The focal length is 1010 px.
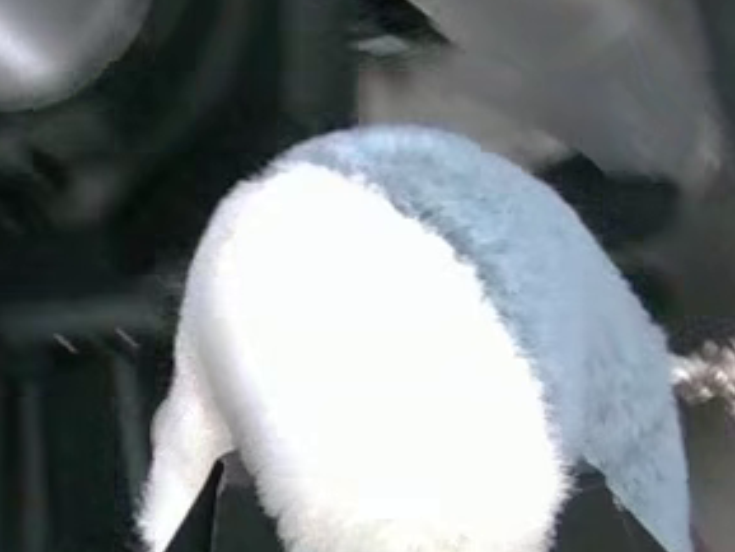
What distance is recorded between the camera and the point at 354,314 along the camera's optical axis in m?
0.081

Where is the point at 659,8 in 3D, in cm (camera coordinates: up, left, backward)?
(9.7, -10.6, -38.6)

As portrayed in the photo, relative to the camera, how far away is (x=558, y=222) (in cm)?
10.2

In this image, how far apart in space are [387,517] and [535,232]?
0.102 feet

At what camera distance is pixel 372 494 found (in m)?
0.076

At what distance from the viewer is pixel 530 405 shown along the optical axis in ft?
0.258

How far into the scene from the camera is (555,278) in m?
0.091

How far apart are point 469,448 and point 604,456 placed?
0.027m

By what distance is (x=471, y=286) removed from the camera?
0.081m

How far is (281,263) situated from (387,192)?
11mm

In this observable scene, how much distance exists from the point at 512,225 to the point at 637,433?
3.3 cm

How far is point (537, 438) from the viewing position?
7.8 centimetres

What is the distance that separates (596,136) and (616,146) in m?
0.033

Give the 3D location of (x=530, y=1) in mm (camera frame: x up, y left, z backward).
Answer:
(87, -51, -333)

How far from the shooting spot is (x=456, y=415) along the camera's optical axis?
78 mm

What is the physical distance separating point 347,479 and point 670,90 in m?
0.385

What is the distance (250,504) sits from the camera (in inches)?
3.11

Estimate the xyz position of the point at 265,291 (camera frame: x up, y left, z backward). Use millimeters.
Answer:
(-1, 9, -84)
